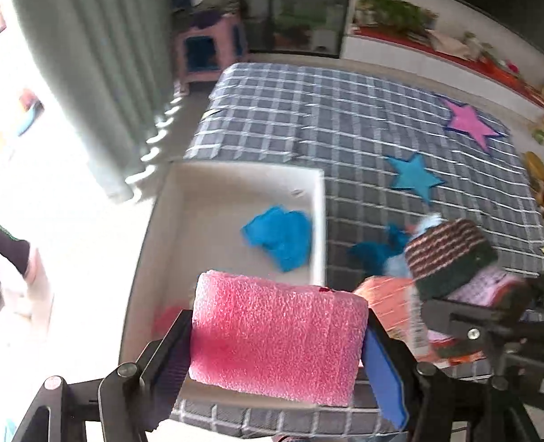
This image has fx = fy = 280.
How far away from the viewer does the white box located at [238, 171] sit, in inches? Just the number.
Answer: 14
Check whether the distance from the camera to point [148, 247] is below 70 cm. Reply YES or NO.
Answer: YES
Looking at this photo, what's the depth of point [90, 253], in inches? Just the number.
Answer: 38
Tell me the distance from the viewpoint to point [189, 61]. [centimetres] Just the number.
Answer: 130
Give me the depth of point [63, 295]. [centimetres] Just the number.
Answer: 86
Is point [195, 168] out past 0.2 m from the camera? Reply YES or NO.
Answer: YES
